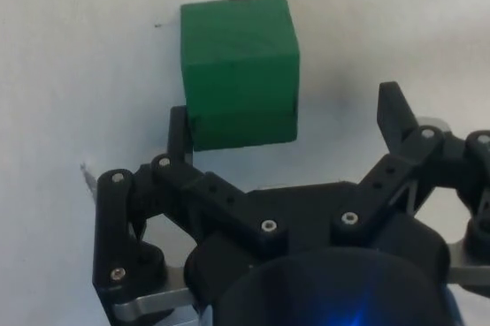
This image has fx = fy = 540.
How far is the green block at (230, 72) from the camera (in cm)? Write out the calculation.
True span ≈ 4.8 cm
Edge pixels: (182, 78), (299, 66)
Span in pixels = √((299 - 182)² + (78 - 66)²) = 118 px
Distance = focal length · true span / span in pixels = 540 · 4.8 / 118 = 22.0 cm
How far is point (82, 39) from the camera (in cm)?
26.1
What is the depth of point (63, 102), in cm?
28.7
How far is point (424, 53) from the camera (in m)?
0.274
